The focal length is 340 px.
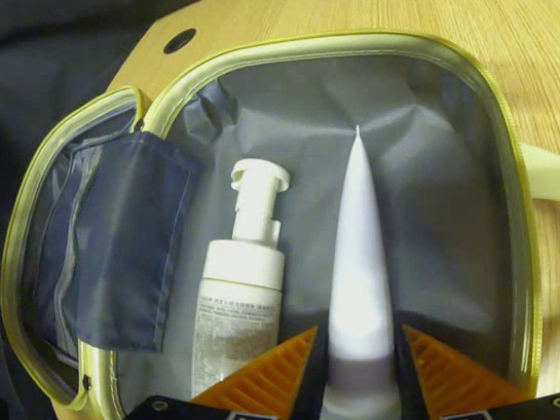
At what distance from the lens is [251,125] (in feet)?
0.726

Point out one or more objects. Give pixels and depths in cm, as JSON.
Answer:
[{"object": "white tube", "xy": [358, 265], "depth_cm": 14.6}, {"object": "open suitcase", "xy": [331, 50], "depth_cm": 15.9}, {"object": "pump bottle", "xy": [238, 284], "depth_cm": 15.4}]

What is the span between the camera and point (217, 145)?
0.234 meters

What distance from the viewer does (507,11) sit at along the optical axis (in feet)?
0.605

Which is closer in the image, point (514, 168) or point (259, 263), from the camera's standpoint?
point (514, 168)

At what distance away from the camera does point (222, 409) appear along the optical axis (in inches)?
3.09

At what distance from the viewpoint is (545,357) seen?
11.5cm

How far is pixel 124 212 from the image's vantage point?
179mm

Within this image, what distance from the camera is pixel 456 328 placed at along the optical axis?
0.128 metres

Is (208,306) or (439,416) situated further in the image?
(208,306)

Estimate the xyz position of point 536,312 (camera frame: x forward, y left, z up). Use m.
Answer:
(0.076, -0.078, -0.040)

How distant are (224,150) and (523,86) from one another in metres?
0.221

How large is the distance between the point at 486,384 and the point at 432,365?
0.024 metres

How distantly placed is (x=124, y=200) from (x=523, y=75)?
11.09 inches

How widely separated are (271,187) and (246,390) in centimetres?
12.0

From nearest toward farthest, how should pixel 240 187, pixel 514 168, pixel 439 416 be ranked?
pixel 439 416 → pixel 514 168 → pixel 240 187

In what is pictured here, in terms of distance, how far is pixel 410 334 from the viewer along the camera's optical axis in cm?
12.5

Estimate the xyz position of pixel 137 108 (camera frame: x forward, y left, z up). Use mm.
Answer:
(207, 105, 77)
